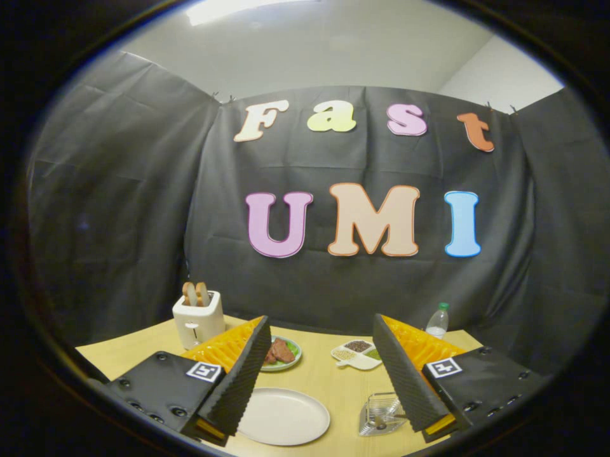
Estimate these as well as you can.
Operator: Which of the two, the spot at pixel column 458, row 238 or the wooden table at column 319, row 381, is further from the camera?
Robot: The spot at pixel column 458, row 238.
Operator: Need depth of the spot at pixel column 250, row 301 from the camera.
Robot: About 898mm.
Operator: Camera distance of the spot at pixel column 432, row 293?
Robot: About 709mm.
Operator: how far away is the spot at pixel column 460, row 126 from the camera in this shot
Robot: About 725mm.
